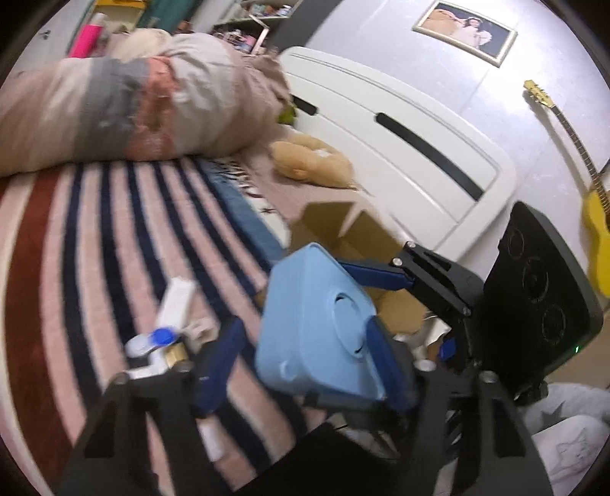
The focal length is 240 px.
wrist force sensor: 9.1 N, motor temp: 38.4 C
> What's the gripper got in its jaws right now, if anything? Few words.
a light blue rounded box-like object
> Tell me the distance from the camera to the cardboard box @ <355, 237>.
40.2 cm.
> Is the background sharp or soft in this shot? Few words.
soft, a bit blurry
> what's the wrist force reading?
The wrist force sensor reads 9.1 N.
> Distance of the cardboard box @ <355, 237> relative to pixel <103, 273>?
40.5 cm.
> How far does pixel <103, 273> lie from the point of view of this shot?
23.2 cm.
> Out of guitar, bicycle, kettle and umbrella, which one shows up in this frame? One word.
Guitar
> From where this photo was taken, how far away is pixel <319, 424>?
25.8 cm.
